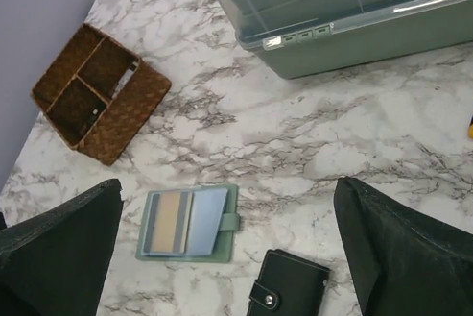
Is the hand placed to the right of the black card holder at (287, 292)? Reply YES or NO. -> NO
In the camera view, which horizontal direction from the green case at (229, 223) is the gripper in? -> right
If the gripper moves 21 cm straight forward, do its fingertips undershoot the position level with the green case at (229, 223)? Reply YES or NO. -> NO
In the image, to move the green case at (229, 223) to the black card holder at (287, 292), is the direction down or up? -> down
